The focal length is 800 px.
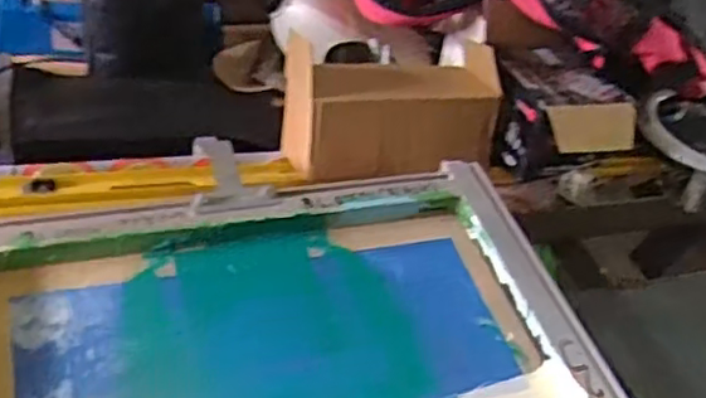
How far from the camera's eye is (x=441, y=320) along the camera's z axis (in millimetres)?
736

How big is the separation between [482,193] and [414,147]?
9.6 cm

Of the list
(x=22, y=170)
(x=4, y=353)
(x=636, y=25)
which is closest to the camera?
(x=4, y=353)

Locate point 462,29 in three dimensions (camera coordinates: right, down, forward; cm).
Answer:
(13.8, -21.4, 101.3)

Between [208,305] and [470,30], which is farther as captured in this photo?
[470,30]

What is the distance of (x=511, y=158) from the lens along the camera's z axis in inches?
36.50

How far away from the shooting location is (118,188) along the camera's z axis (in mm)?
819

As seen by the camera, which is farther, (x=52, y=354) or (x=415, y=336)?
(x=415, y=336)

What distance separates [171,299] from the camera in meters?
0.703

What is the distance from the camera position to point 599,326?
0.847m

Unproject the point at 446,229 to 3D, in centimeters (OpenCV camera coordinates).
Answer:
(9.4, 3.1, 81.2)

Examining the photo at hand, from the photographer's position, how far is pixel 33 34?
3.618 ft

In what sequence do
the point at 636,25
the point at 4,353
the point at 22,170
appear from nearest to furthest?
the point at 4,353 → the point at 22,170 → the point at 636,25

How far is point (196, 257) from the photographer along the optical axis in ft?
2.425

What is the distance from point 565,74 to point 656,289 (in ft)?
0.909

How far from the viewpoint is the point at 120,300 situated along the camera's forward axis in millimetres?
698

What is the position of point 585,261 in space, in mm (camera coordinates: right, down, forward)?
(270, 72, 929)

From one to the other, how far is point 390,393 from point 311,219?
0.646 ft

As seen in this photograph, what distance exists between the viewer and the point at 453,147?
897mm

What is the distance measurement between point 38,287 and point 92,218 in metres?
0.081

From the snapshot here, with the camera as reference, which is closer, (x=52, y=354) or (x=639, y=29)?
(x=52, y=354)

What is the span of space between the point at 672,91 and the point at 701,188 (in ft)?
0.653

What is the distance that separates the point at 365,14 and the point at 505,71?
223 millimetres
